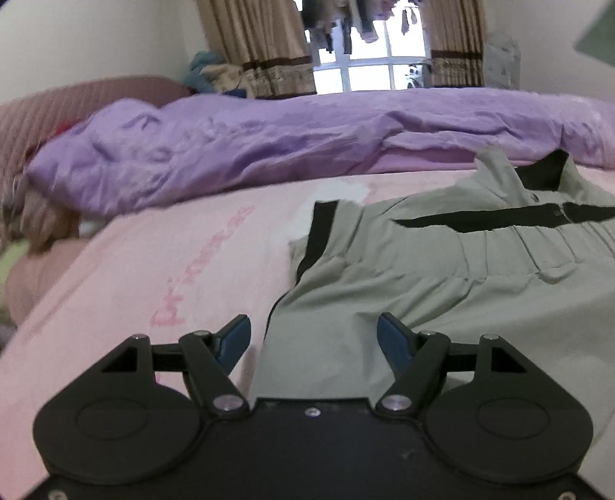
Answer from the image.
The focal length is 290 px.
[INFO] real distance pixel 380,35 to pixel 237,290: 142.6 inches
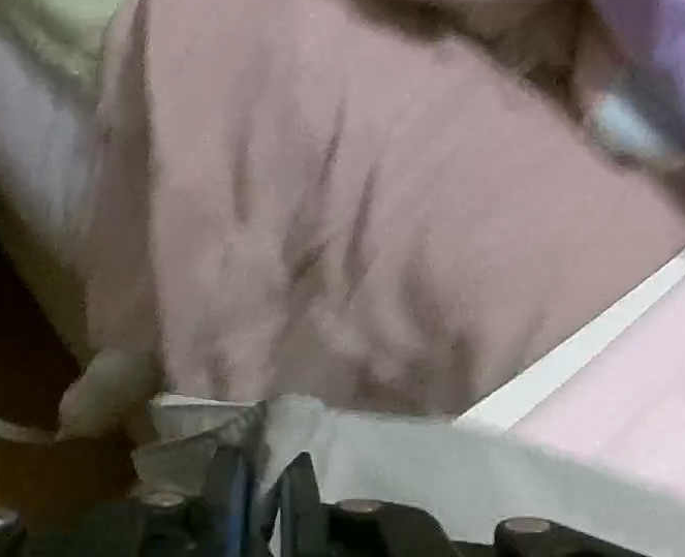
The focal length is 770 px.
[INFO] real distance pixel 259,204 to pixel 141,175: 3.0 inches
